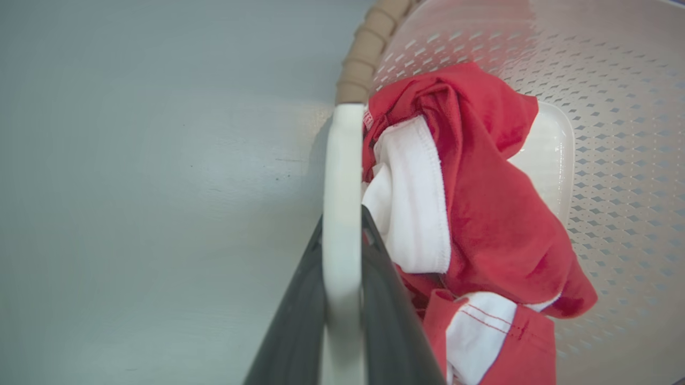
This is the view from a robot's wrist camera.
Given point (x=517, y=357) and point (x=258, y=91), the farther one from the lens is point (x=258, y=91).
Point (x=385, y=135) is at a depth of 147 mm.
The distance separating point (x=212, y=304) and point (x=273, y=159) is roughly 142 mm.
As for point (x=424, y=160) and point (x=212, y=304), the farther away is point (x=212, y=304).
